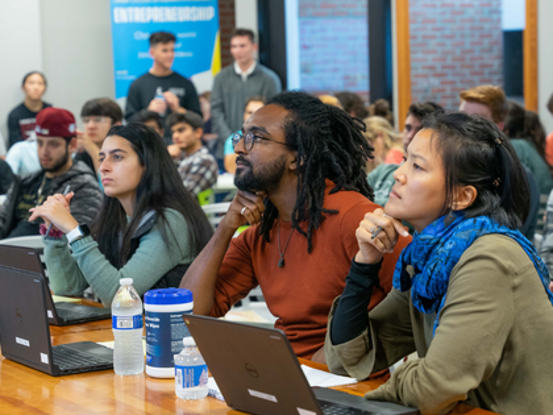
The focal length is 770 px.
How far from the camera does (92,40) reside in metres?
8.05

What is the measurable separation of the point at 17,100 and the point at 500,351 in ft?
22.9

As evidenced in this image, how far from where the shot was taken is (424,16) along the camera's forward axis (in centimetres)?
826

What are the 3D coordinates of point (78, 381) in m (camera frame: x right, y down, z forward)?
(-0.42, 0.37, 1.62)

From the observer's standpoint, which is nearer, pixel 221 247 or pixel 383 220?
pixel 383 220

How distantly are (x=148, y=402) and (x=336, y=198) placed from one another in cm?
82

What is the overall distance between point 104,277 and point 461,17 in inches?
273

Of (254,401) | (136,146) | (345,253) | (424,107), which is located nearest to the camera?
(254,401)

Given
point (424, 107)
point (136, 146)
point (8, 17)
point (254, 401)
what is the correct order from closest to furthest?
point (254, 401) → point (136, 146) → point (424, 107) → point (8, 17)

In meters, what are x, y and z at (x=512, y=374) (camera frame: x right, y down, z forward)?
(0.45, 0.32, 1.48)

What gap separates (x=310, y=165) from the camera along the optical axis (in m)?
2.08

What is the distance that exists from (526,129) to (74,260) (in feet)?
10.8

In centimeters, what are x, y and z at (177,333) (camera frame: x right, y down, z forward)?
(-21, 27, 163)

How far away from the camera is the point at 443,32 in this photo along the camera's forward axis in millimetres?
8373

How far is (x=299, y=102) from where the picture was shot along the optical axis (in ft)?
7.07

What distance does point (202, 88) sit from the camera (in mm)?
8140

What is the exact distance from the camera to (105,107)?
513cm

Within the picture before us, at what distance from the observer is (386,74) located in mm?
8226

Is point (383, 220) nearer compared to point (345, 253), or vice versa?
point (383, 220)

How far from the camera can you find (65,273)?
2632 millimetres

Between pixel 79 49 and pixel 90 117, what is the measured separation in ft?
10.4

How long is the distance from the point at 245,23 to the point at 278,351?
23.7 feet

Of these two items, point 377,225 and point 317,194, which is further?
point 317,194
